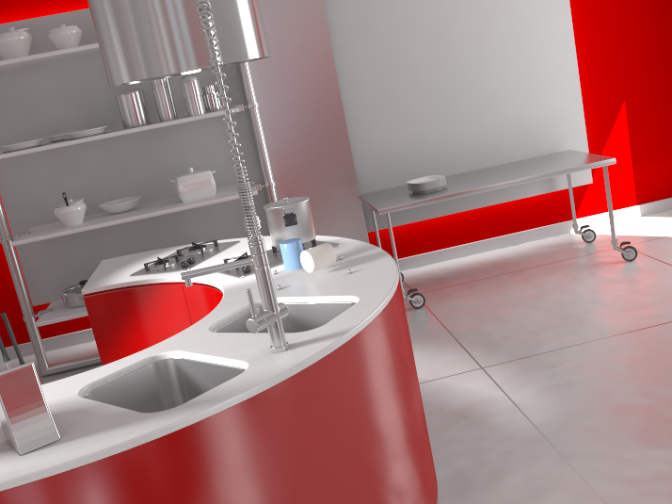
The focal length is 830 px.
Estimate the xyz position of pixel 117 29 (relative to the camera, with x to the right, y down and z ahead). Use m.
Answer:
(-0.80, -0.81, 3.08)

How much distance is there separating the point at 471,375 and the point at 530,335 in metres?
0.54

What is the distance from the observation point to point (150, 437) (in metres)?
1.84

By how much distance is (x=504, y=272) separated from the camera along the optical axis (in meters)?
5.65

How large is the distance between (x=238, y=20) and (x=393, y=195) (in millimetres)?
2477

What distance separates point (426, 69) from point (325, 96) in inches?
28.9

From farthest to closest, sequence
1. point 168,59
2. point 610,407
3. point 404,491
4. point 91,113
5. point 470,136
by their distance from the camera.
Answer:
point 470,136 > point 91,113 > point 610,407 > point 168,59 > point 404,491

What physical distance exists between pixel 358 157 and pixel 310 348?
3690mm

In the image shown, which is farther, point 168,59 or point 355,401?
point 168,59

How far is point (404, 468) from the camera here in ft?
8.13

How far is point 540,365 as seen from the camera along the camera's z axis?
398 cm

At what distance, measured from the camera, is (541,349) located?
4193mm

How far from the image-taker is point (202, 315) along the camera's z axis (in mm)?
3309

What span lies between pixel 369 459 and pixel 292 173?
354 centimetres

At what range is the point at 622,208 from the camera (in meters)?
6.39

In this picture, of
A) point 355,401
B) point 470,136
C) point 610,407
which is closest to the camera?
point 355,401

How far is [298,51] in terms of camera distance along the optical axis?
18.0 ft

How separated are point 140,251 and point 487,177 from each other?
237 cm

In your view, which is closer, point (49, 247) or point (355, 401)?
point (355, 401)

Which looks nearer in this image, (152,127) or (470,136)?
(152,127)

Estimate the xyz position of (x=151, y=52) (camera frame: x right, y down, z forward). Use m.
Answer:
(-0.67, -0.72, 3.05)

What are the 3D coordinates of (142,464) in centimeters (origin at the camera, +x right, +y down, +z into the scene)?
(-42, 47, 184)

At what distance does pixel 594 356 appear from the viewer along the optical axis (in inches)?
156
